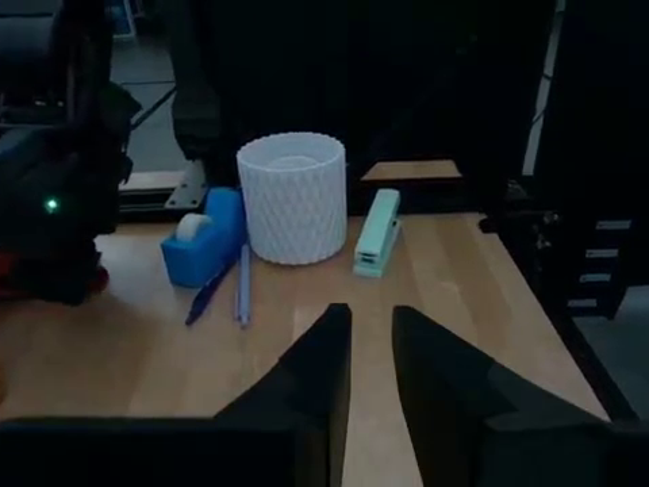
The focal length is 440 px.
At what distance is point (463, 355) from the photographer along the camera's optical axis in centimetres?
7.7

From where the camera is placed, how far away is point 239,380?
37.6cm

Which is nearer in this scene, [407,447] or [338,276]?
[407,447]

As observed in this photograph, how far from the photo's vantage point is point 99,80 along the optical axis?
336 millimetres

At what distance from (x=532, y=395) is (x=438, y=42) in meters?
0.583

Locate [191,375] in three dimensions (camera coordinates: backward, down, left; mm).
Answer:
(-383, 116, 117)

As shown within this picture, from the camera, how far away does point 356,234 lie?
0.568m

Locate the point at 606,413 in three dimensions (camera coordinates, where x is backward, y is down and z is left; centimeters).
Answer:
(-33.2, 13.1, -21.8)

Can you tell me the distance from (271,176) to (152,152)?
2.805 m

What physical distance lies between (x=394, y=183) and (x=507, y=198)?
0.161m

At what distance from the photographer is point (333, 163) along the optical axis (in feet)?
1.509

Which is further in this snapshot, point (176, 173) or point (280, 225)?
point (176, 173)

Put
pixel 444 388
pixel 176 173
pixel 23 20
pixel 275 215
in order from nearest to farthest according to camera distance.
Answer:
pixel 444 388
pixel 23 20
pixel 275 215
pixel 176 173

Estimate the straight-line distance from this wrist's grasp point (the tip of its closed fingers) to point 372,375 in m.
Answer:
0.282

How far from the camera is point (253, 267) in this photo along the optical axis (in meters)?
0.518

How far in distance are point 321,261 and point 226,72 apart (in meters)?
0.282

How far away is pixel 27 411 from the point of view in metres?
0.357

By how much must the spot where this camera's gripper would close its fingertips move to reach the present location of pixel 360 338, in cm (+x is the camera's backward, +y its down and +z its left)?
(-30.2, 6.9, -2.3)

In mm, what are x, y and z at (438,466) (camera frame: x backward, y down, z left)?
(-74, 38, -20)

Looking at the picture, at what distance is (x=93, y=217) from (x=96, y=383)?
145 millimetres

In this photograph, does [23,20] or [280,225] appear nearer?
[23,20]

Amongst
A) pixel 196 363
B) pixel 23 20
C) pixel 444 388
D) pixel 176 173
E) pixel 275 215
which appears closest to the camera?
pixel 444 388

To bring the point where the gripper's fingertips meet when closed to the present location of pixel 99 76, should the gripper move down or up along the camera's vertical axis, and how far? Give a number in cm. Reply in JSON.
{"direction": "up", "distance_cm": 14.8}

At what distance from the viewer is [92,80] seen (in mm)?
329

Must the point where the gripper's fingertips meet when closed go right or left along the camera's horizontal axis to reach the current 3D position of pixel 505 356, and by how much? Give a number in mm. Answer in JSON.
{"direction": "right", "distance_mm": 150}

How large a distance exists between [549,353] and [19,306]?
54.3cm

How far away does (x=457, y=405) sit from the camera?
6.5cm
